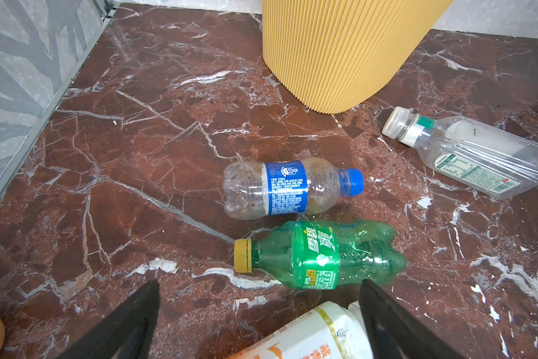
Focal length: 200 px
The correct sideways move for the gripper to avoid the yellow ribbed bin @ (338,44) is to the left.
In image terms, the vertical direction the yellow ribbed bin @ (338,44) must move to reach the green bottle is down.
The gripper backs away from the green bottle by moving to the left.
